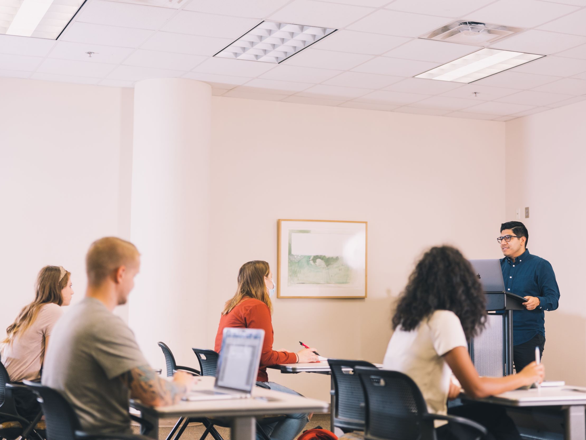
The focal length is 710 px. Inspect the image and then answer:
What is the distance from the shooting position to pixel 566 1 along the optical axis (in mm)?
4676

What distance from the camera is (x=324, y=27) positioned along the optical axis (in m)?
5.32

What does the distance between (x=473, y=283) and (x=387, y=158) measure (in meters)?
4.91

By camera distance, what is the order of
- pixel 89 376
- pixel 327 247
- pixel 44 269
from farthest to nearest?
pixel 327 247 > pixel 44 269 > pixel 89 376

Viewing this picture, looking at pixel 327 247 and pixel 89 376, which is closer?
pixel 89 376

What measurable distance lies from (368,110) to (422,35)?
7.90ft

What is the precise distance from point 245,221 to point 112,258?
15.1 ft

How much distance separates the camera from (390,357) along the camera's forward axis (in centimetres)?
310

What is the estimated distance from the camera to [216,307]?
7128 millimetres

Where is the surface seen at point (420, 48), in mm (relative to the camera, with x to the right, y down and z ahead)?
(1040, -1395, 5760)

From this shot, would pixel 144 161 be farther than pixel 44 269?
Yes

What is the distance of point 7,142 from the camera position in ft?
21.7

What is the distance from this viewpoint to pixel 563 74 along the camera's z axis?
6.38 m

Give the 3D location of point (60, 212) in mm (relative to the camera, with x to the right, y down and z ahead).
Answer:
(-2199, -73, 6734)

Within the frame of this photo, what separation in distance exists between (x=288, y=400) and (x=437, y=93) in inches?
197

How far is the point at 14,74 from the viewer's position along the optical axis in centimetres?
656

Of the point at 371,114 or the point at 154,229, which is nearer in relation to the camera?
the point at 154,229

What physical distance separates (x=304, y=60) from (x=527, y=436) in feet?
11.8

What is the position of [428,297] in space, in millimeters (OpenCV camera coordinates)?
(583, 333, 3027)

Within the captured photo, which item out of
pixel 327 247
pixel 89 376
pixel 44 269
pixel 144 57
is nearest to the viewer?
pixel 89 376

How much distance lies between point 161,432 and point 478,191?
443 centimetres

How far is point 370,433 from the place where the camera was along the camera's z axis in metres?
3.12

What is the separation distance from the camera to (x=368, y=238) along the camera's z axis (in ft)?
25.4
